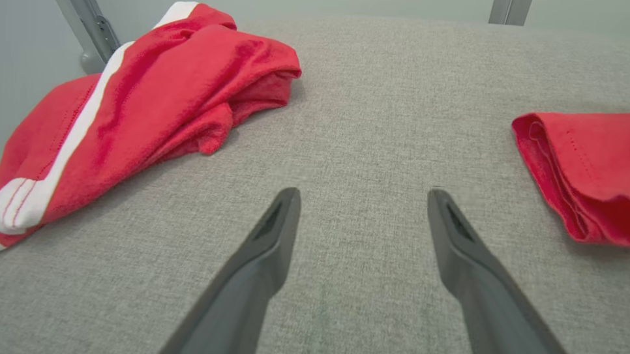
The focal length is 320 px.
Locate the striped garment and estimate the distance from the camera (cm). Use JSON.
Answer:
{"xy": [152, 101], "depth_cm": 21.9}

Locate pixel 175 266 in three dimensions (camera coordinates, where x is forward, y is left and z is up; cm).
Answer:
(16.8, 7.0, -4.6)

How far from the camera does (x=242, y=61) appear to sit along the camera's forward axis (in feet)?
0.755

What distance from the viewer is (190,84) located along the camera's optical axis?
219 millimetres

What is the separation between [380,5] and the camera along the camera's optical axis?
2.190 ft

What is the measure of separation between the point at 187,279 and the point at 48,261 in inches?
3.26

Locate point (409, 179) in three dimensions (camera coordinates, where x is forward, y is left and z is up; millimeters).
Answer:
(184, -56, -1)

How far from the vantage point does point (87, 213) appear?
0.201 metres

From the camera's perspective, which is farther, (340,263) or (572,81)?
(572,81)

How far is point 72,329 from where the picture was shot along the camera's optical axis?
0.509 feet

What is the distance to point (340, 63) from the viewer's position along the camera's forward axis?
29.1cm

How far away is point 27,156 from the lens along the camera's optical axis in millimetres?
206

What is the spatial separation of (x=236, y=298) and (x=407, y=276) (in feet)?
0.330

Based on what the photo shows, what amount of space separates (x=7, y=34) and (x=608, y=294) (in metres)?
0.802

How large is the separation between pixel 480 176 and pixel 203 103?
18.3cm

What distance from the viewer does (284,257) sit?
0.088 metres

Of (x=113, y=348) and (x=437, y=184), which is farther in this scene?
(x=437, y=184)

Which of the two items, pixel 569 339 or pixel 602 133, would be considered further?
pixel 602 133
